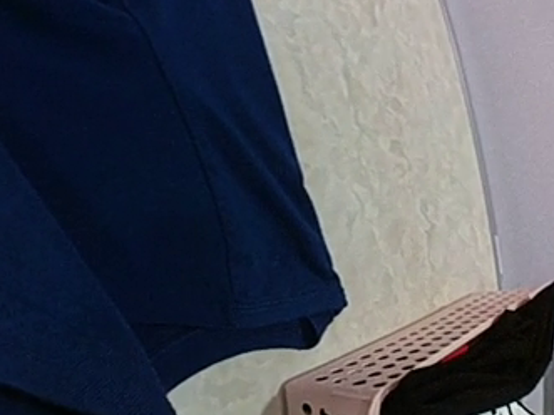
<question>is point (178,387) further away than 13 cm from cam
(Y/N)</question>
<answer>Y</answer>
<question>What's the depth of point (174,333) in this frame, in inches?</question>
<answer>12.0 in</answer>
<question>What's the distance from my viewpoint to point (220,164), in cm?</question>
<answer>33.4 cm</answer>
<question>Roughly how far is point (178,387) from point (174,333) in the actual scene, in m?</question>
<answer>0.032 m</answer>
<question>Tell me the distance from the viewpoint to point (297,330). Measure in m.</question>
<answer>0.369 m</answer>
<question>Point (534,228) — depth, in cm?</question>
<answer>57.7 cm</answer>
